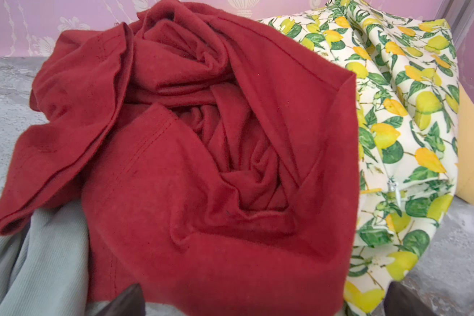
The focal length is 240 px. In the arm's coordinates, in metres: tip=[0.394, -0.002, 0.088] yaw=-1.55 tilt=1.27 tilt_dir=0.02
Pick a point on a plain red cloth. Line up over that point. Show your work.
Plain red cloth: pixel (198, 137)
Spot straight below the gripper: (259, 312)
Error right in the image ≈ -0.038 m
Error up in the image ≈ 0.085 m
Image right, in the arm's axes = (cos(yaw), sin(yaw)) = (cos(-1.55), sin(-1.55)) = (0.021, -1.000)
Image up, in the arm's axes = (-sin(yaw), cos(yaw)) = (1.000, 0.021)
Move = error right × image right + error up × image up = -0.038 × (0.021, -1.000) + 0.085 × (1.000, 0.021) = (0.084, 0.040) m
Goal = tip + move = (0.394, -0.002) + (0.084, 0.040) = (0.478, 0.038) m
Distance to move = √(0.084² + 0.040²) = 0.093 m
Lined up before the move (within 0.02 m)? 0.093 ≥ 0.02, so no
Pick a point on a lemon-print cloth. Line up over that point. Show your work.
Lemon-print cloth: pixel (399, 53)
Spot straight below the gripper: (259, 312)
Error right in the image ≈ 0.139 m
Error up in the image ≈ 0.209 m
Image right, in the arm's axes = (cos(yaw), sin(yaw)) = (cos(-1.55), sin(-1.55)) = (0.021, -1.000)
Image up, in the arm's axes = (-sin(yaw), cos(yaw)) = (1.000, 0.021)
Move = error right × image right + error up × image up = 0.139 × (0.021, -1.000) + 0.209 × (1.000, 0.021) = (0.212, -0.135) m
Goal = tip + move = (0.394, -0.002) + (0.212, -0.135) = (0.606, -0.137) m
Distance to move = √(0.212² + (-0.135)²) = 0.251 m
Lined up before the move (within 0.02 m)? 0.251 ≥ 0.02, so no
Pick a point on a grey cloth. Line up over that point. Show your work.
Grey cloth: pixel (10, 309)
Spot straight below the gripper: (259, 312)
Error right in the image ≈ -0.145 m
Error up in the image ≈ 0.012 m
Image right, in the arm's axes = (cos(yaw), sin(yaw)) = (cos(-1.55), sin(-1.55)) = (0.021, -1.000)
Image up, in the arm's axes = (-sin(yaw), cos(yaw)) = (1.000, 0.021)
Move = error right × image right + error up × image up = -0.145 × (0.021, -1.000) + 0.012 × (1.000, 0.021) = (0.009, 0.145) m
Goal = tip + move = (0.394, -0.002) + (0.009, 0.145) = (0.403, 0.143) m
Distance to move = √(0.009² + 0.145²) = 0.145 m
Lined up before the move (within 0.02 m)? 0.145 ≥ 0.02, so no
